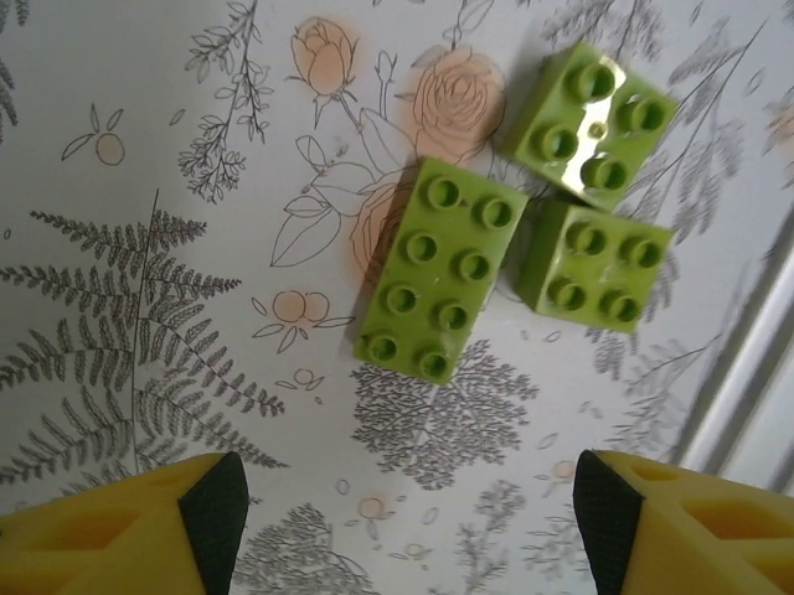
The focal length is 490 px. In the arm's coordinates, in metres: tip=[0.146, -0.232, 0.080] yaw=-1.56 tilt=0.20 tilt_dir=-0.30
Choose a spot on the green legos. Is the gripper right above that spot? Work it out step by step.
Green legos: at (437, 269)
Going straight down, the gripper lands at: (397, 365)
Offset right in the image: about 0.012 m
Offset up in the image: about 0.029 m
Image right, in the arm's axes = (cos(yaw), sin(yaw)) = (cos(-1.56), sin(-1.56)) = (0.011, -1.000)
Image up, in the arm's axes = (-sin(yaw), cos(yaw)) = (1.000, 0.011)
Move = offset right * image right + offset up * image up = 0.012 * (0.011, -1.000) + 0.029 * (1.000, 0.011) = (0.029, -0.012) m
Goal = tip + move = (0.146, -0.232) + (0.029, -0.012) = (0.175, -0.244) m
Distance to move = sqrt(0.029^2 + (-0.012)^2) = 0.031 m
Lined up (within 0.02 m)? 0.031 >= 0.02, so no
